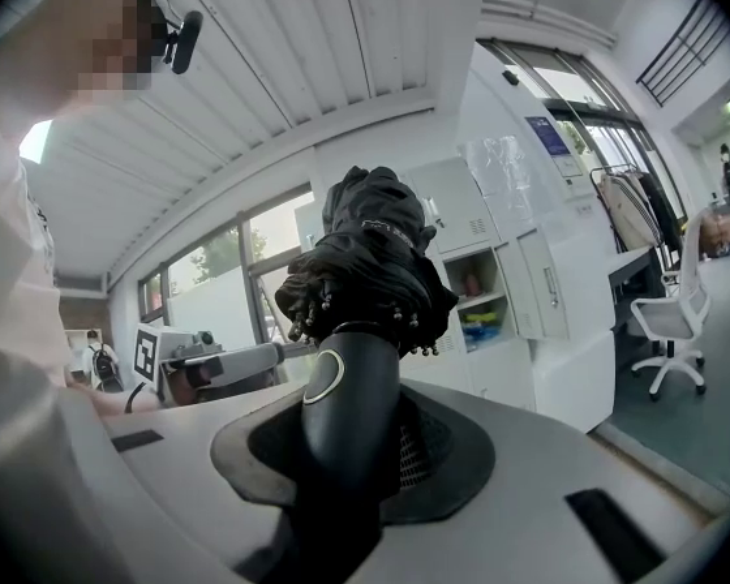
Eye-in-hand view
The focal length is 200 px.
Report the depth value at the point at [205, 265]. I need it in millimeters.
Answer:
Approximately 1925 mm.
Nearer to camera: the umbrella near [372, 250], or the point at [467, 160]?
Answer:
The umbrella near [372, 250].
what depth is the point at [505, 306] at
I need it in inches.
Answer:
Approximately 35.4 in.
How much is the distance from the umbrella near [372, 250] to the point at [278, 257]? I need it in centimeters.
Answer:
Approximately 183.5 cm.
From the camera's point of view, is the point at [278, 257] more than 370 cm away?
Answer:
No.
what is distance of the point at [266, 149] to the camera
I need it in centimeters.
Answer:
Approximately 137.4 cm.
